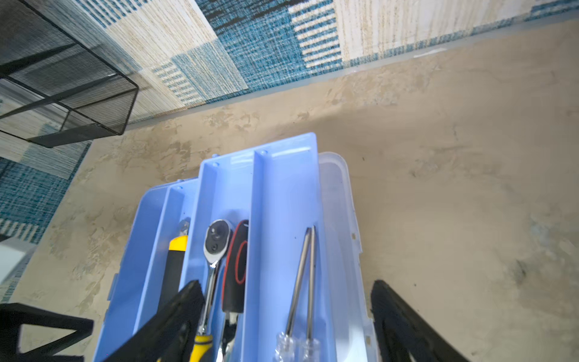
Question: What's the camera depth reading for the surface at [420, 89] (centimeters)? Answer in a sentence.
Answer: The depth of the surface at [420, 89] is 29.6 centimetres.

Question: At what distance from the camera does the surface at [95, 197] appear (centimeters)? Answer in a sentence.
Answer: The surface at [95, 197] is at a depth of 52.7 centimetres.

Question: Along the viewing direction, how far away is the surface at [99, 46] (centimeters)? Answer in a sentence.
Answer: The surface at [99, 46] sits 42.4 centimetres from the camera.

Question: Give me the range from the camera to the surface at [518, 131]. Measure in centimeters. Answer in a sentence.
Answer: The estimated depth of the surface at [518, 131] from the camera is 23.1 centimetres.

Question: what depth is the surface at [466, 266] at
Measure in centimeters. Answer in a sentence.
Answer: The picture puts the surface at [466, 266] at a depth of 20.4 centimetres.

Question: How far from the camera would you say the surface at [75, 104] is (centimeters)? Answer in a sentence.
Answer: From the viewpoint of this photo, the surface at [75, 104] is 55.9 centimetres away.

Question: What's the distance to the surface at [83, 215] from the camera position (centimeters)? Answer in a sentence.
Answer: Relative to the camera, the surface at [83, 215] sits at a depth of 51.5 centimetres.

